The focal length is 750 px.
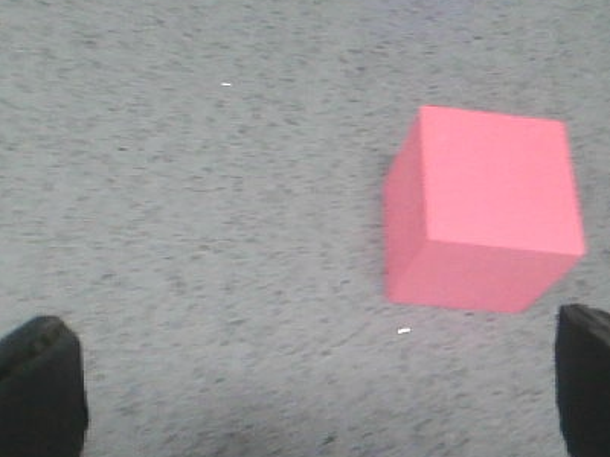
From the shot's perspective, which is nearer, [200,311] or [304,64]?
[200,311]

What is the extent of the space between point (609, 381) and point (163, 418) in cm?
21.0

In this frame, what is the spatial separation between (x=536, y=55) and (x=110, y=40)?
222 mm

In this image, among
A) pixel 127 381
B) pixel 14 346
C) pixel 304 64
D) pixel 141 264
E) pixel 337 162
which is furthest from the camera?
pixel 304 64

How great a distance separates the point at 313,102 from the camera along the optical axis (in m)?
0.360

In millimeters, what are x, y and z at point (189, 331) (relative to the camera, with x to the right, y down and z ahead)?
(-45, 40, 298)

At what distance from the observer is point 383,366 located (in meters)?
0.304

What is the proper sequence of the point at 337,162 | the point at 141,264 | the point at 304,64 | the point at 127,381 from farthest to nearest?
the point at 304,64, the point at 337,162, the point at 141,264, the point at 127,381

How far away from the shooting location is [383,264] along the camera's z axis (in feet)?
1.067

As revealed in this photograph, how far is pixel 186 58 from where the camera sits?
360 mm

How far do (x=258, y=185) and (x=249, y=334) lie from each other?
0.228 ft

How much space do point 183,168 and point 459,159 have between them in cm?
12.3

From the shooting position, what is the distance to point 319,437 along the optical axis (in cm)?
28.6

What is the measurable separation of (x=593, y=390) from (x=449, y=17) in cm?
33.2

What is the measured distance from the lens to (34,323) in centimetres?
10.4

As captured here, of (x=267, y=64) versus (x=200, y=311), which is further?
(x=267, y=64)

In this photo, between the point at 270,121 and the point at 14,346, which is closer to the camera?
the point at 14,346

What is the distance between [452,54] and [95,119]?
18.5cm

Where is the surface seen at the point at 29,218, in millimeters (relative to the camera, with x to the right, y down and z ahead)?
(-112, -4, 309)

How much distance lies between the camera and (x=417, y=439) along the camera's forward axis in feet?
0.959

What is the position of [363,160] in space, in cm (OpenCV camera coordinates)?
(2.8, -3.2, 34.9)

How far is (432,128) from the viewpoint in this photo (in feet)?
0.943

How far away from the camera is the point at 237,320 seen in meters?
0.303
